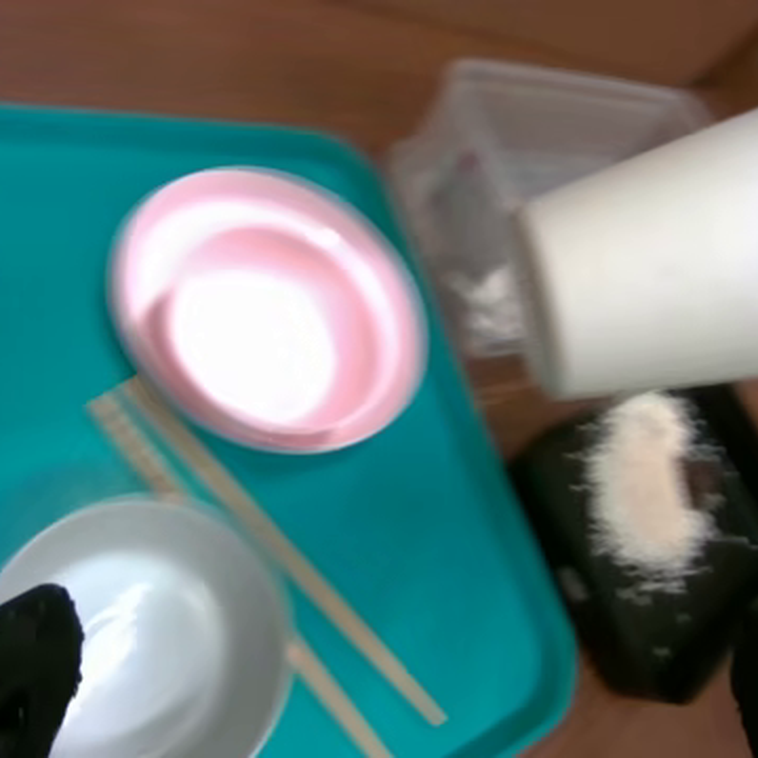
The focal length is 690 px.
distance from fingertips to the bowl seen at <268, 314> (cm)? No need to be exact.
33 cm, roughly.

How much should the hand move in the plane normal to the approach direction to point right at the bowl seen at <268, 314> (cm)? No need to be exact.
Shift 8 cm to the left and 7 cm down.

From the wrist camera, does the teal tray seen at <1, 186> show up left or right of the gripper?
Left!

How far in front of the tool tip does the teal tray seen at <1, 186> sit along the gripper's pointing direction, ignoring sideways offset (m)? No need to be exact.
0.29 m ahead.

